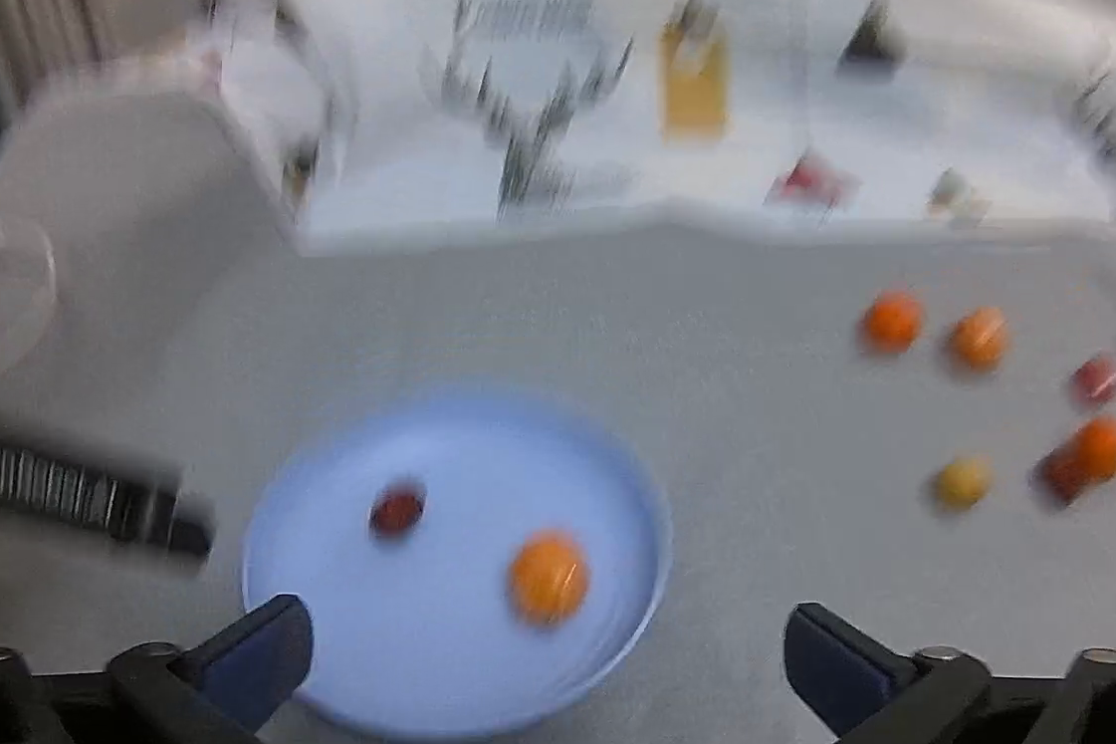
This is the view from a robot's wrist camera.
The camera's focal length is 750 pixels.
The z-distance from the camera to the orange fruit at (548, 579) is 31.6 centimetres.
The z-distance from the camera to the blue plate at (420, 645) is 31.6 centimetres.
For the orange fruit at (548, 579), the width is 3.5 centimetres.
